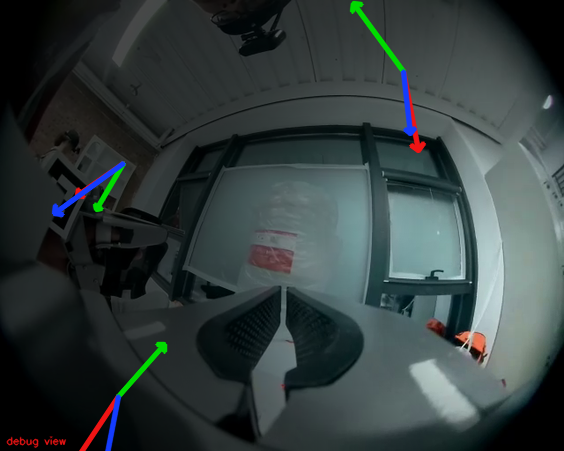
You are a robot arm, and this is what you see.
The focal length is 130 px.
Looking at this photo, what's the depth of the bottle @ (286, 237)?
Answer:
Roughly 12.7 inches from the viewpoint.
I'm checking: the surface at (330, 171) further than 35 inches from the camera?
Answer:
yes
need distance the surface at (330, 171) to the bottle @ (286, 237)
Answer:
Roughly 40.2 inches in a straight line.
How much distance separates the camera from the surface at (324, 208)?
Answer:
I'd estimate 13.6 inches.
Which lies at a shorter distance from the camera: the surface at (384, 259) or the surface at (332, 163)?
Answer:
The surface at (384, 259), by the look of it.
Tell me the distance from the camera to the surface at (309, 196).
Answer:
Maybe 13.4 inches.
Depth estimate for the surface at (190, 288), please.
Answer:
I'd say 46.6 inches.
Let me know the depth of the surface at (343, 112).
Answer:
43.1 inches from the camera.
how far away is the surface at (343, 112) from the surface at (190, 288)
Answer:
Roughly 99.1 inches.
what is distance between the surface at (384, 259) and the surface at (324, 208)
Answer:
Straight line: 27.0 inches.
